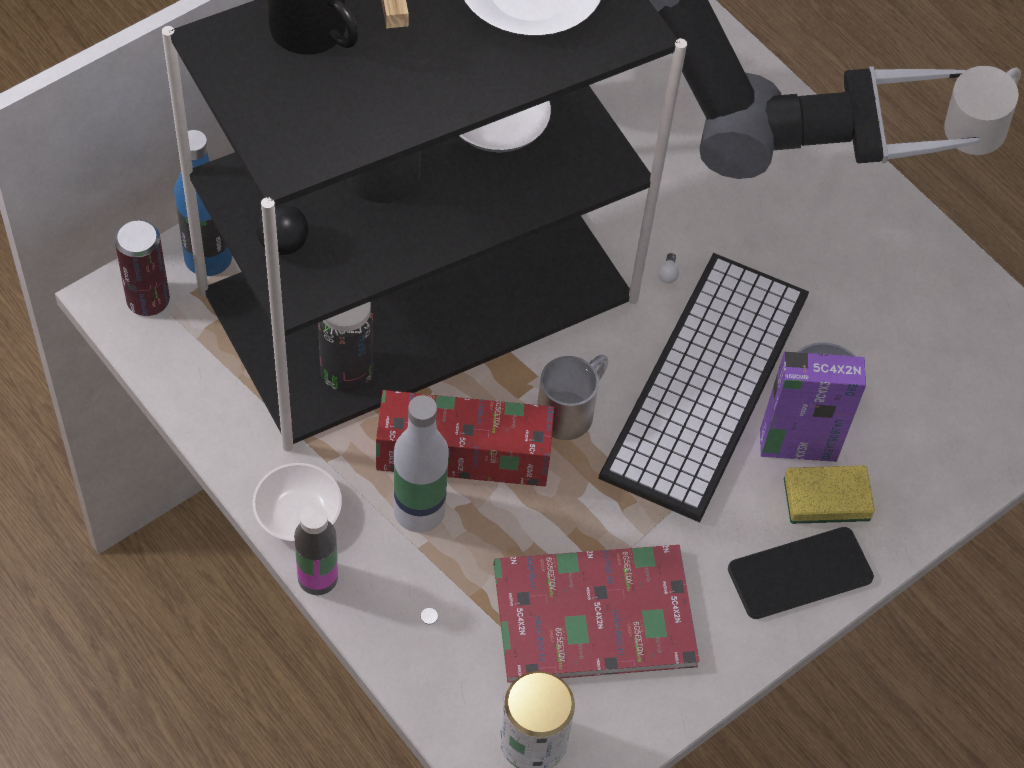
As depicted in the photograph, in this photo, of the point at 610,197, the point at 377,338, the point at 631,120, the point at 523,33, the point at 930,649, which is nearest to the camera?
the point at 523,33

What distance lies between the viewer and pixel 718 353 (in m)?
2.464

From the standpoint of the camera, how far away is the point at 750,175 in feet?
8.159

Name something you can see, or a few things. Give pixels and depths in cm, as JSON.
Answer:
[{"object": "can", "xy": [536, 720], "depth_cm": 210.2}, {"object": "box", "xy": [476, 437], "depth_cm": 231.7}]

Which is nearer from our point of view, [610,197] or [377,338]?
[610,197]

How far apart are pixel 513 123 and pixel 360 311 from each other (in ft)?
0.924

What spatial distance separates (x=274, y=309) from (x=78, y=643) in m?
1.165

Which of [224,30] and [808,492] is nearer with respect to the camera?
[224,30]

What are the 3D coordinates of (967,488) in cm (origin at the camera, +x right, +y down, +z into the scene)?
(54.1, 12.4, 240.3)

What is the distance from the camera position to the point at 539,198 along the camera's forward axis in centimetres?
228.7

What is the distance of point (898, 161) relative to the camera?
12.076 ft

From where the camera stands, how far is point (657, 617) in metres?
2.274

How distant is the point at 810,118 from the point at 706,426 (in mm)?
398

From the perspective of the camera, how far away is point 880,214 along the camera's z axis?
8.561 feet

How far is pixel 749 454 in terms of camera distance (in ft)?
7.910

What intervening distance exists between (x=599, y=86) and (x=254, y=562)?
98.8 cm

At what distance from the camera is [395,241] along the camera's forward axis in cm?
224.5

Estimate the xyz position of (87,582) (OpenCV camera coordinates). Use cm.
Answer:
(-66.2, 31.0, 315.6)
